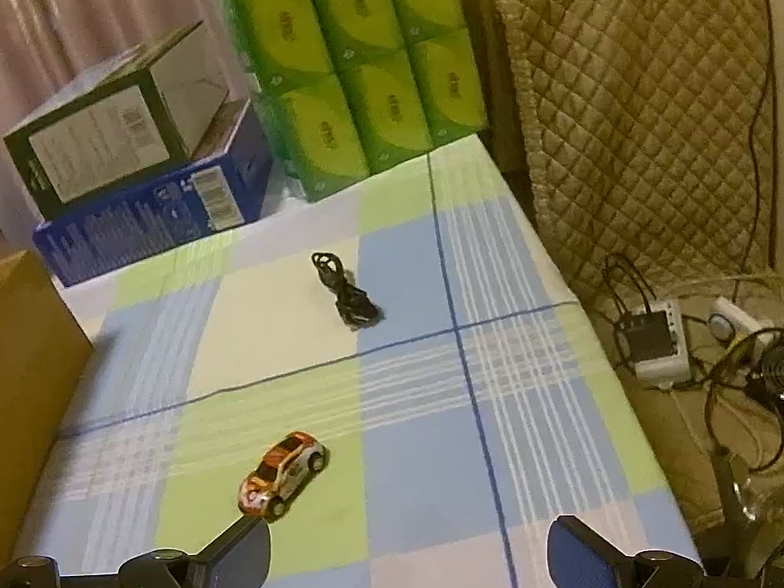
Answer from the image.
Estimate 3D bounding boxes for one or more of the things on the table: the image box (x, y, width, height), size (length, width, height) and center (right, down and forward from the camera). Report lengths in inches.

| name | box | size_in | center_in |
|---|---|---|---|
| orange toy car | [238, 431, 90, 89] | [2.5, 0.9, 0.9] | [-2.7, 4.4, 14.0] |

